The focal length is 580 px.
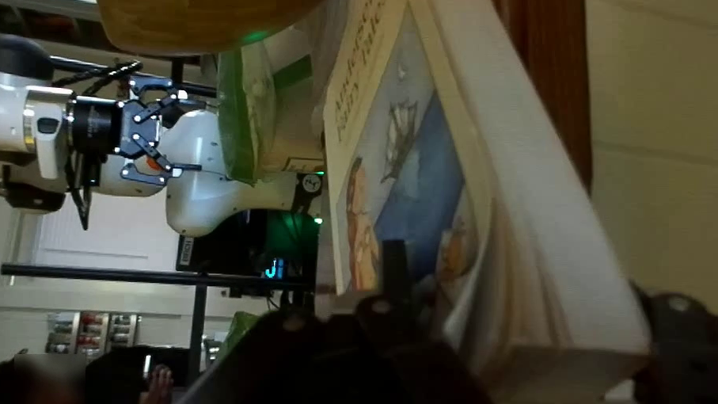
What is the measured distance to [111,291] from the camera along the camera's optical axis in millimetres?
2786

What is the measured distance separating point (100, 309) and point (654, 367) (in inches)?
118.07

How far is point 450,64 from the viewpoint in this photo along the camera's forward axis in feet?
0.497

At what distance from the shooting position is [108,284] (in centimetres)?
279.0

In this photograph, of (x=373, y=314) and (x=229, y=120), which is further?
(x=229, y=120)

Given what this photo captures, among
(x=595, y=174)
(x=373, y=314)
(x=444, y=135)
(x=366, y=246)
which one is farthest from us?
(x=595, y=174)

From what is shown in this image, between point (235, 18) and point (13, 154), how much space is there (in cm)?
65.0

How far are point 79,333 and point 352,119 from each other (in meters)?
2.860

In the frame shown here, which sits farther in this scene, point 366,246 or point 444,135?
point 366,246

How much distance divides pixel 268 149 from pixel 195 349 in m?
0.832

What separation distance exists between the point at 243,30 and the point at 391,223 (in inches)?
6.09

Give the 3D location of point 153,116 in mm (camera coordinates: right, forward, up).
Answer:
(-283, 815, 119)

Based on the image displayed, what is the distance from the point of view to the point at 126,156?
80.8 cm

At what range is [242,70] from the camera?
656 mm

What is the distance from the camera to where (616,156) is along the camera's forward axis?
0.268m

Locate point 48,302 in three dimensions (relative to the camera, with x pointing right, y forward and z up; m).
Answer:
(-1.406, 2.695, -0.455)

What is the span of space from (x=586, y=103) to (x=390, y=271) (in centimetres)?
9.4

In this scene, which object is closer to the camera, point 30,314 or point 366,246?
point 366,246

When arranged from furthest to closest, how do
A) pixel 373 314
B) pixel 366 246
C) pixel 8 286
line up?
pixel 8 286, pixel 366 246, pixel 373 314

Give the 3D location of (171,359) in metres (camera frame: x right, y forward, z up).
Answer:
(-0.605, 1.902, -0.508)

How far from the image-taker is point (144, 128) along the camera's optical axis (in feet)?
2.657

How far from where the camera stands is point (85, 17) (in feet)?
8.995

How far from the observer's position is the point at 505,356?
4.35 inches
